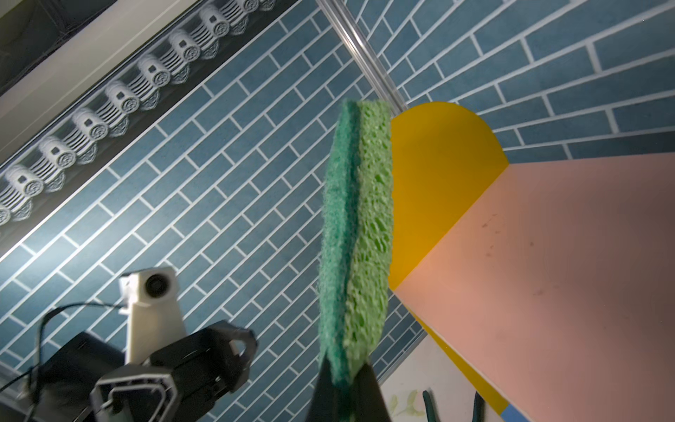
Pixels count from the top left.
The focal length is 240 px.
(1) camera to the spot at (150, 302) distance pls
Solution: roughly 8.3 in
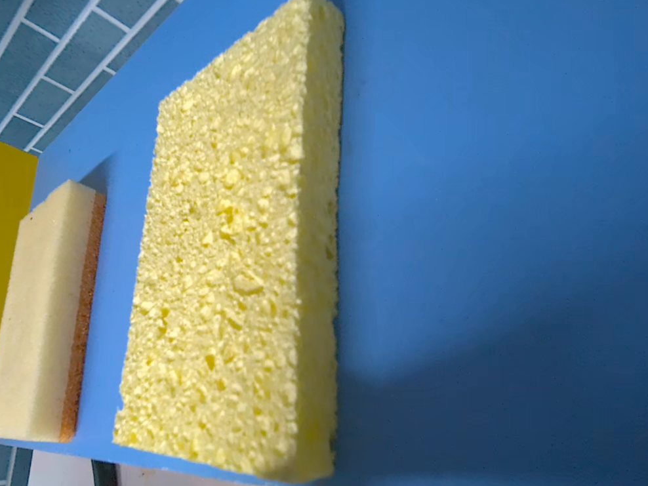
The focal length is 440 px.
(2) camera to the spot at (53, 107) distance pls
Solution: roughly 19.5 in
